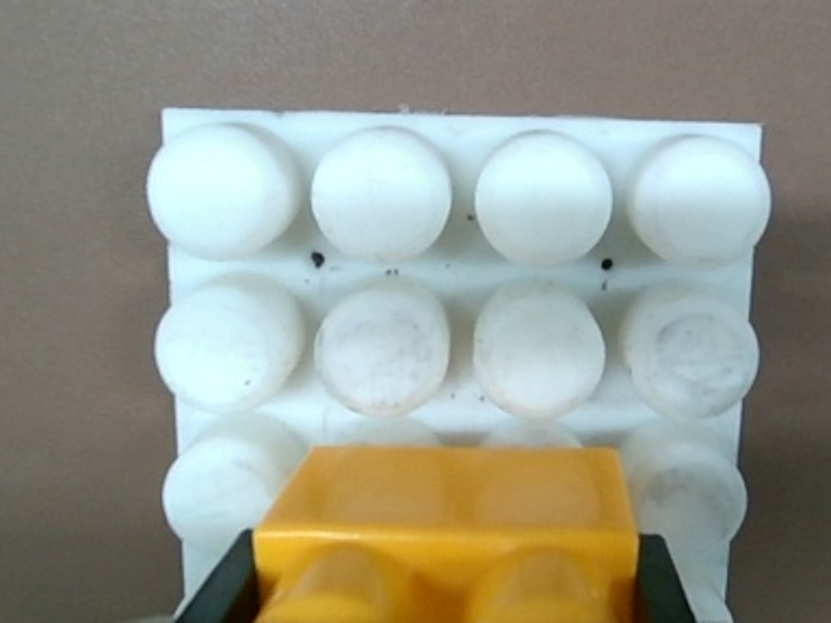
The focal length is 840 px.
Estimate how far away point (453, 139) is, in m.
0.176
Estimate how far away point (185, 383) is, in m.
0.163
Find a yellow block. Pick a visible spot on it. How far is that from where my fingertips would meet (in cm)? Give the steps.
Where the fingertips would meet: pixel (451, 571), depth ≈ 16.4 cm
Yellow block: pixel (427, 574), depth ≈ 13.3 cm
Ahead = object depth - fingertip depth = 13.3 - 16.4 = -3.1 cm
Right of the fingertips ≈ -0.2 cm
Down from the fingertips ≈ -1.1 cm
Distance = √(ahead² + right² + down²) = √((-3.1)² + (-0.2)² + (-1.1)²) = 3.3 cm
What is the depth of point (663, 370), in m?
0.164
